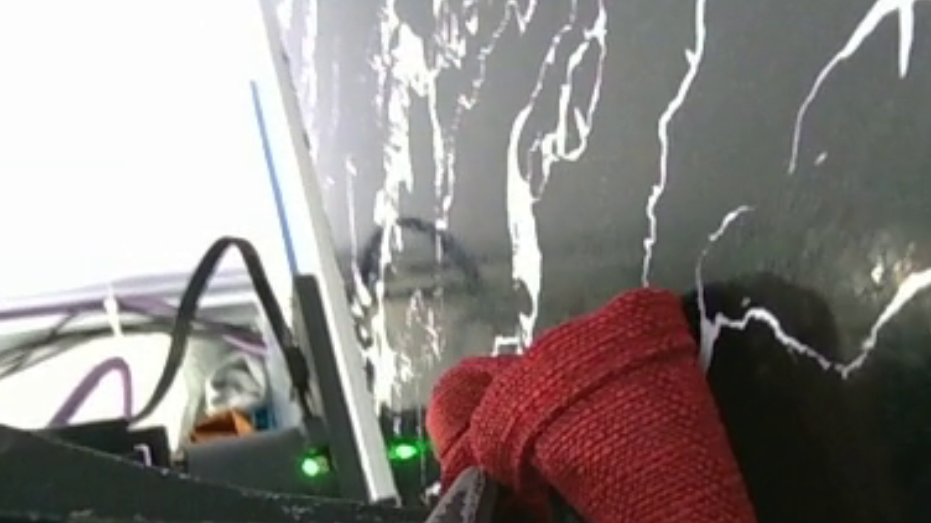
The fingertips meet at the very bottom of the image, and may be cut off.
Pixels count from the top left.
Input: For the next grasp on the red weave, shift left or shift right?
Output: right
